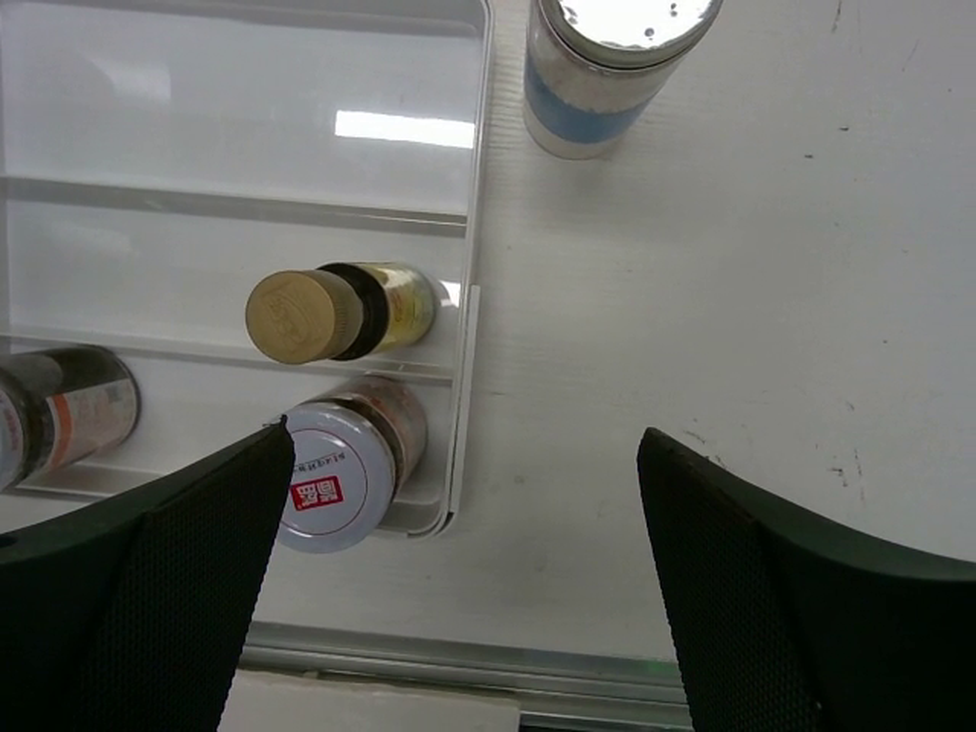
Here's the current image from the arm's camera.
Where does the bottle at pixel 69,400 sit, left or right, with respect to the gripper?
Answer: The lateral correction needed for the bottle at pixel 69,400 is to the left.
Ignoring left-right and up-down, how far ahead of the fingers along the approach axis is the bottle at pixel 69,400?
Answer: The forward offset of the bottle at pixel 69,400 from the gripper's fingertips along the tool axis is 8.8 cm.
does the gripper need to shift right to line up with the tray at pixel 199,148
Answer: no
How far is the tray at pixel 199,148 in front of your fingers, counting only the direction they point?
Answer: The fingertips would draw level with the tray at pixel 199,148 after a forward move of 21.3 cm.
